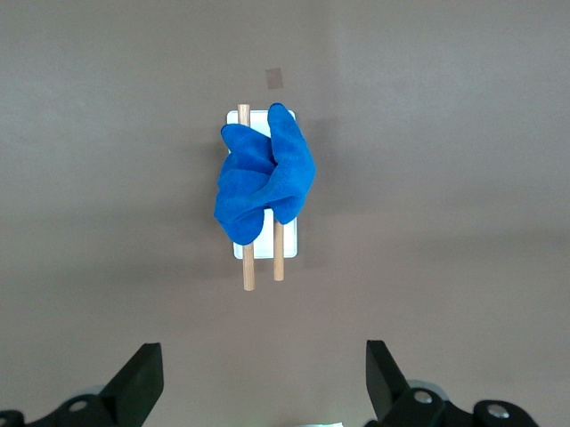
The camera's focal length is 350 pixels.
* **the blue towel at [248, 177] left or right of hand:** Left.
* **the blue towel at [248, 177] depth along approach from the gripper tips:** 25 cm.
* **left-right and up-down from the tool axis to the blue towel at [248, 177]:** 4 cm to the left, then 9 cm up.
